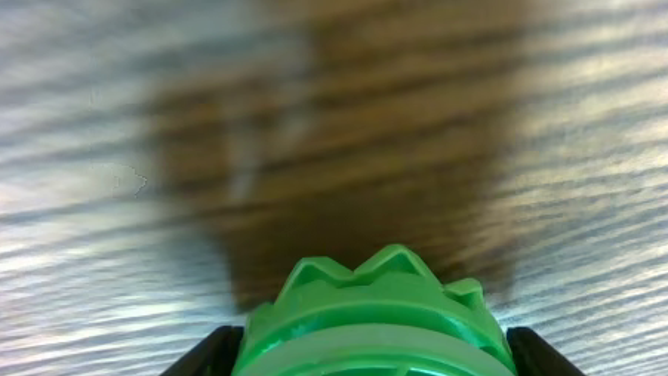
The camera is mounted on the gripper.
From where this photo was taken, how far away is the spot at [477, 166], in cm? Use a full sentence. The spot at [477, 166] lies at roughly 8.5 cm from the camera.
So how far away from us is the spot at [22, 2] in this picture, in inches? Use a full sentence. Along the camera's viewing axis, the spot at [22, 2] is 2.9 in out.
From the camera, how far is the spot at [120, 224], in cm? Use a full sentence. Seen from the camera, the spot at [120, 224] lies at a depth of 9.3 cm.
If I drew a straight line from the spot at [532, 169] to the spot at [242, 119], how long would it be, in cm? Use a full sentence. As the crow flies, the spot at [532, 169] to the spot at [242, 119] is 5.2 cm.
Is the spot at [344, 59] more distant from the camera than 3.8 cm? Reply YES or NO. YES
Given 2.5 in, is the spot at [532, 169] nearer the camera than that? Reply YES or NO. NO
